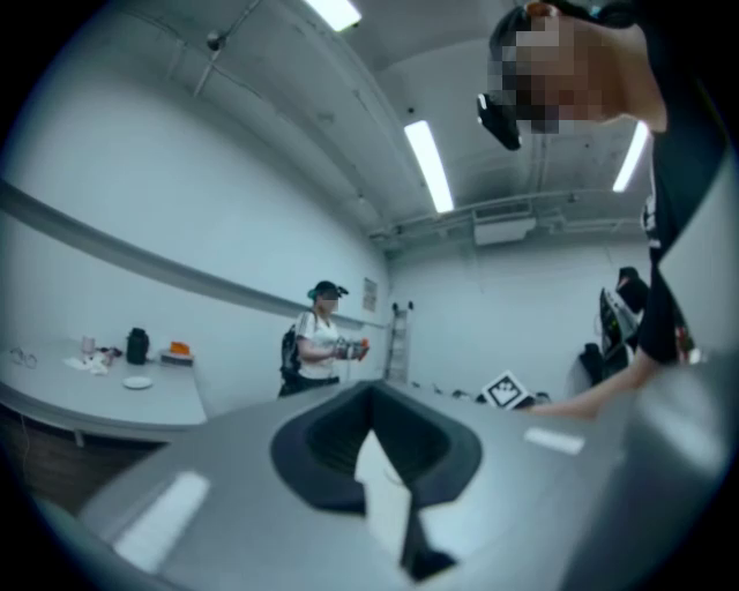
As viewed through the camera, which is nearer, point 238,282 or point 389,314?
point 238,282

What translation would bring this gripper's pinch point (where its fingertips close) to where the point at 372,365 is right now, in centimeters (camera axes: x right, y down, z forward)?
(2.0, 121.2, 290.1)

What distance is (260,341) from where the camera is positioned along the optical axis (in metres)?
1.511

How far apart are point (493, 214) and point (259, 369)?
147.42 inches

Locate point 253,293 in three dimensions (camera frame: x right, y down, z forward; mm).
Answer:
(-1140, -17, 1504)

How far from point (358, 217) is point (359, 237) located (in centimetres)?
34.5

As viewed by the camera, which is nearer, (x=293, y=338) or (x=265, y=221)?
(x=293, y=338)

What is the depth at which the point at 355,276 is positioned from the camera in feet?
9.107

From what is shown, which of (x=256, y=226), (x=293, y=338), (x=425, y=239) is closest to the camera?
(x=293, y=338)

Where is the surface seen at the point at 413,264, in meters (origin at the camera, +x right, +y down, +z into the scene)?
(0.918, -0.654, 3.614)

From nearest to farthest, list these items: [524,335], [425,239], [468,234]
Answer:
[524,335]
[468,234]
[425,239]

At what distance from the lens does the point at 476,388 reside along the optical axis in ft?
7.911

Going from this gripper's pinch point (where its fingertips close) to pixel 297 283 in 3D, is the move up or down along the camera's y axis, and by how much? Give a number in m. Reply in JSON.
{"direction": "up", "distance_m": 0.189}

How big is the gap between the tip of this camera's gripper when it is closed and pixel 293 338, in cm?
121.8

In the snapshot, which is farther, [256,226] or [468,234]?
[468,234]

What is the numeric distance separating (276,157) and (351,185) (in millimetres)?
1019

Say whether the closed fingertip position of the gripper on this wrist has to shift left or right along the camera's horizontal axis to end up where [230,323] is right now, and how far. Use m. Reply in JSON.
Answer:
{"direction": "left", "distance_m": 1.255}

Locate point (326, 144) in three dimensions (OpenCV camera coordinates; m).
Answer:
(-0.533, -1.805, 1.661)

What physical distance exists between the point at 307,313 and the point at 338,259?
4.731 ft

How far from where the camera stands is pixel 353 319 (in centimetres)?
263.9

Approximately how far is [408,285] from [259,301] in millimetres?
2759

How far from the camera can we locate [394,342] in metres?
3.311

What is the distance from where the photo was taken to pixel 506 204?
202.5cm

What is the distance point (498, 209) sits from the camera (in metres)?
2.260

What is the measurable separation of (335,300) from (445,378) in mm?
2500

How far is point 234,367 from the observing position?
1263mm

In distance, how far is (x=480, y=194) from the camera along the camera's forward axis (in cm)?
241.5
